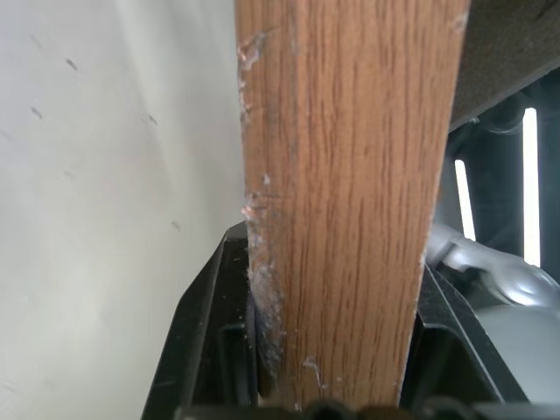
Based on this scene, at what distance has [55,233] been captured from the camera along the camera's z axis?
148 millimetres

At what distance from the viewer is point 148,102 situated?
226 millimetres

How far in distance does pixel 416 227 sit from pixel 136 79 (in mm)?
213

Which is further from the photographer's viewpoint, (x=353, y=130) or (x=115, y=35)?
(x=115, y=35)

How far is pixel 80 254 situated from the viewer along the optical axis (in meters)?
0.160

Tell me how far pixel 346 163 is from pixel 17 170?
0.460ft

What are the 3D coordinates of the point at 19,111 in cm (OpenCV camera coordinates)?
(-10.4, -4.0, 13.6)

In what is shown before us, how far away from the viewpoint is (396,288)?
54 millimetres

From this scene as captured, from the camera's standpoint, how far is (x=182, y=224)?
0.827 ft

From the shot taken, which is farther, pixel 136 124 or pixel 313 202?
pixel 136 124

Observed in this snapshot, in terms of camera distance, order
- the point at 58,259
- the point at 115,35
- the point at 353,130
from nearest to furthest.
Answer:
the point at 353,130 < the point at 58,259 < the point at 115,35

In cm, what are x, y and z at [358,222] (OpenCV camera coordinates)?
(1.2, 0.2, 5.1)

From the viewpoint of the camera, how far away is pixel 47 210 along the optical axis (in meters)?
0.145

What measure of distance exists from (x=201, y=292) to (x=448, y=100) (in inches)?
2.12

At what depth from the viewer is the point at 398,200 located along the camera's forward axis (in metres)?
0.050

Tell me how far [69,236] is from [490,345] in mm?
164

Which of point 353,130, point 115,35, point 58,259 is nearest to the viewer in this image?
point 353,130

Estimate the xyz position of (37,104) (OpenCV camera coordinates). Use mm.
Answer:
(-103, -45, 145)

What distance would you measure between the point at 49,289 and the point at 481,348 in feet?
0.510

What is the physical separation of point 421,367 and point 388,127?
4.5cm

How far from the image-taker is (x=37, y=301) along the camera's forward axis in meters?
0.136

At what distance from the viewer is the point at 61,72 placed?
0.519 feet

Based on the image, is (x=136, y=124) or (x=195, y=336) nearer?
(x=195, y=336)
